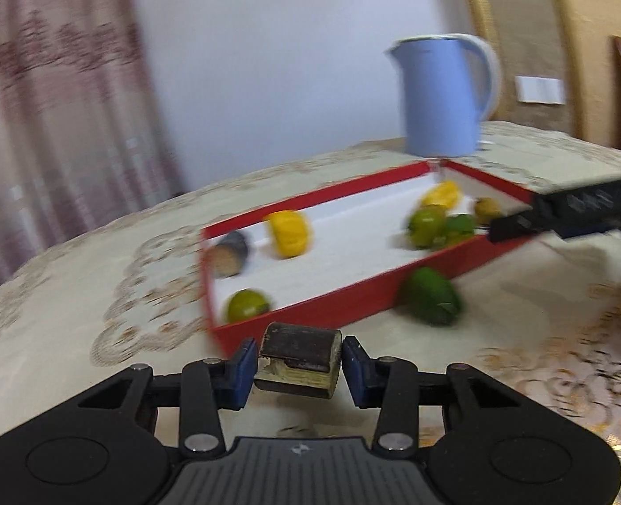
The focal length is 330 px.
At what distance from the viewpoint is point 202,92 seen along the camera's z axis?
1156 mm

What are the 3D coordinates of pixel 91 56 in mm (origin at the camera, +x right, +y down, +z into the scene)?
(-805, -744, 871)

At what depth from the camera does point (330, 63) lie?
42.21 inches

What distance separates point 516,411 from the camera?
0.062 meters

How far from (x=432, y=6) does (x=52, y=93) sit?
49.51 inches

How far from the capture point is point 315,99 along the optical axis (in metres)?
1.148

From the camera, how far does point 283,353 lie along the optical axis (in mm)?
128

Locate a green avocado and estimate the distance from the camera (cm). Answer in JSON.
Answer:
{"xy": [431, 297], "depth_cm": 19.6}

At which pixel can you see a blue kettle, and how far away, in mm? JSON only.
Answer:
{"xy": [444, 98], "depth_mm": 506}

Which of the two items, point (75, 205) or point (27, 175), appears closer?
point (27, 175)

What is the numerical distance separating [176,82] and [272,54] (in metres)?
0.406

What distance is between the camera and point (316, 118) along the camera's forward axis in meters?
1.182

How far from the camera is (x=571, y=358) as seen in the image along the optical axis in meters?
0.138

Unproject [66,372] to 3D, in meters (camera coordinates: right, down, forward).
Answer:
(-0.214, 0.103, 0.218)

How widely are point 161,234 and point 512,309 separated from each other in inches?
18.29

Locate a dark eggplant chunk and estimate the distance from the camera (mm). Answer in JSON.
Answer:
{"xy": [298, 357], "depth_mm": 127}

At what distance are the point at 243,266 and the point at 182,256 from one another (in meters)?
0.119

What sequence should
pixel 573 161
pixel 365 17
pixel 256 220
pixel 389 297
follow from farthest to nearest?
pixel 365 17, pixel 573 161, pixel 256 220, pixel 389 297

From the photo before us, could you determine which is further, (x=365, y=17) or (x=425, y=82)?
(x=365, y=17)

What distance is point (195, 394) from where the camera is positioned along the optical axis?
7.6cm
